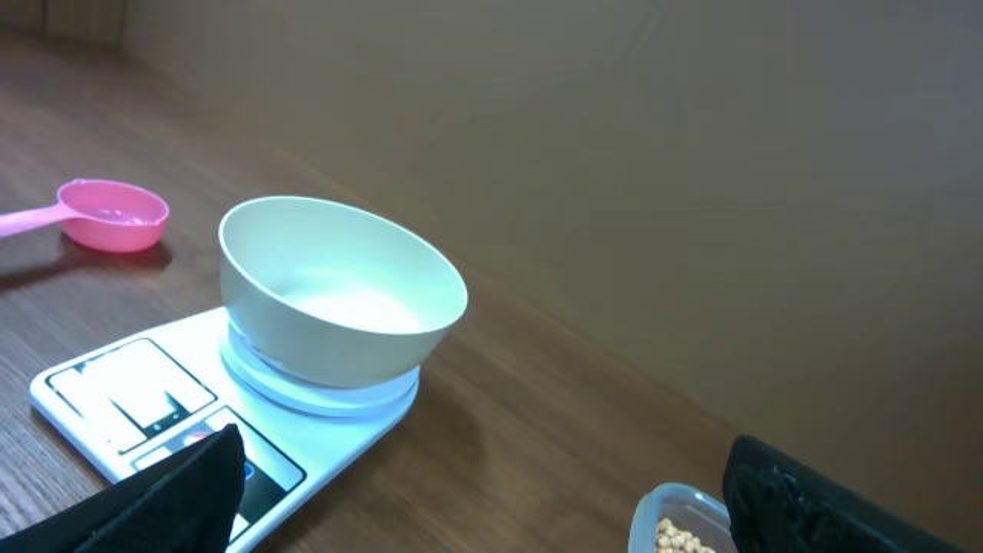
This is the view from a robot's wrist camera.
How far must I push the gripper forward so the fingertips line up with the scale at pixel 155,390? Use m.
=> Roughly 0.154 m.
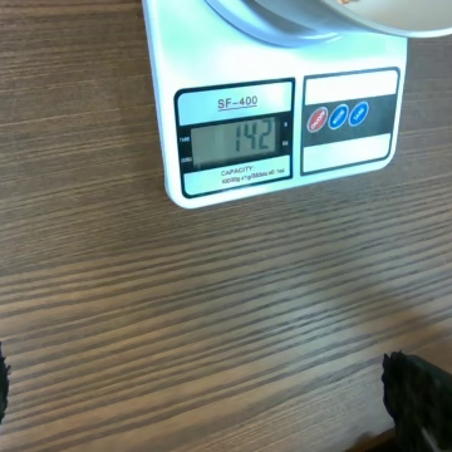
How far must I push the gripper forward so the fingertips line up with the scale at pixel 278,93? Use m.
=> Roughly 0.152 m.
